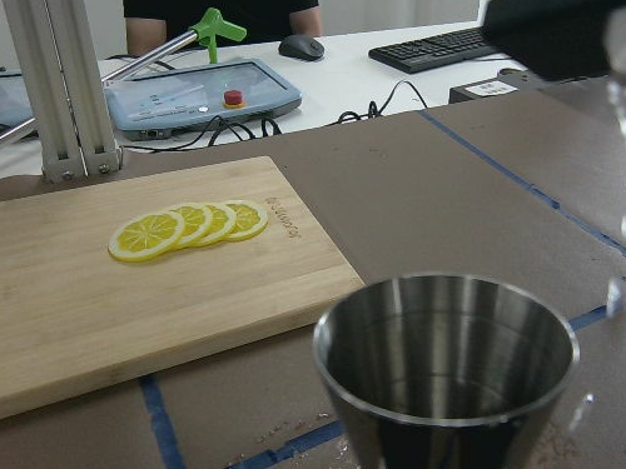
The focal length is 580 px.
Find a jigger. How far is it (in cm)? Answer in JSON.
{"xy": [446, 369], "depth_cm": 15.5}
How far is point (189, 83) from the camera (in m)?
1.02
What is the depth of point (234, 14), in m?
1.45
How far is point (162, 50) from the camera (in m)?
1.02
